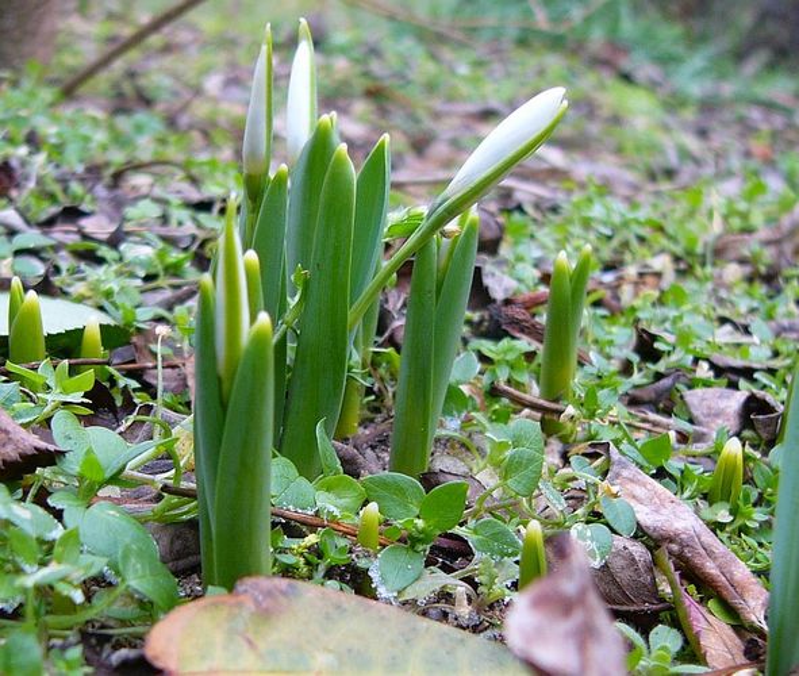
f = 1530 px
Estimate how far from the lens the young sprout at <476, 179> is. I need it in cm. Leave out the unit.
26.1
farther from camera: the thin twig at <559, 408> or the spot at <399, 492>?
thin twig at <559, 408>
Distance of the curled dry leaf at <688, 540> from the lens in cm? Leave out the unit.
28.1
In this picture, how far from the camera is the green flower stalk at <234, 418> in cm? Leave out the unit.
22.5
